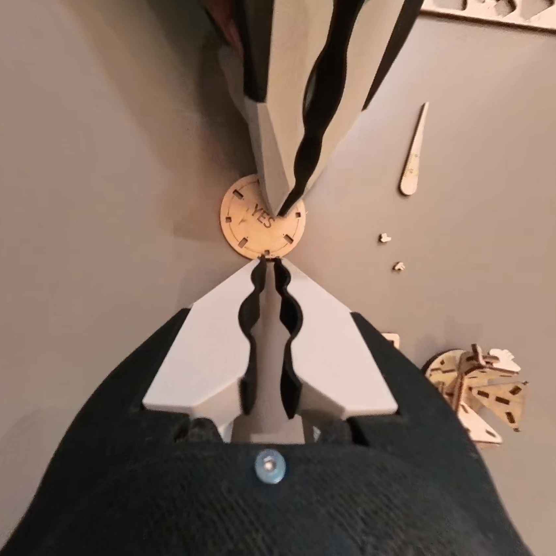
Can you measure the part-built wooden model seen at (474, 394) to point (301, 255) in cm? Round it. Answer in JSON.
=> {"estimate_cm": 16}
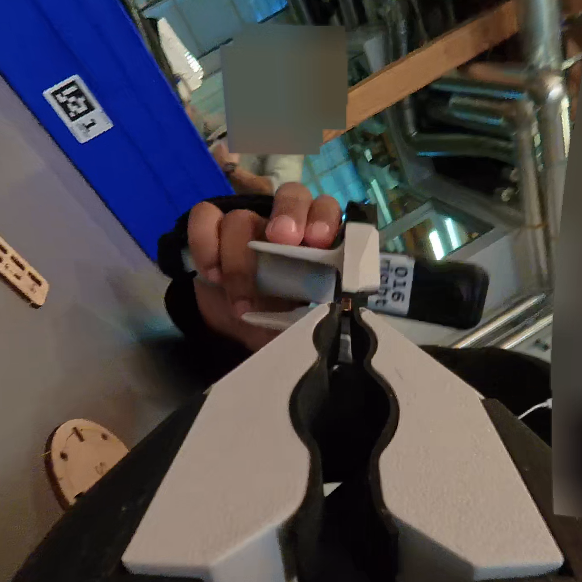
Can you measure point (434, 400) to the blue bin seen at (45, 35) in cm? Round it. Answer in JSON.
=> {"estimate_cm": 42}
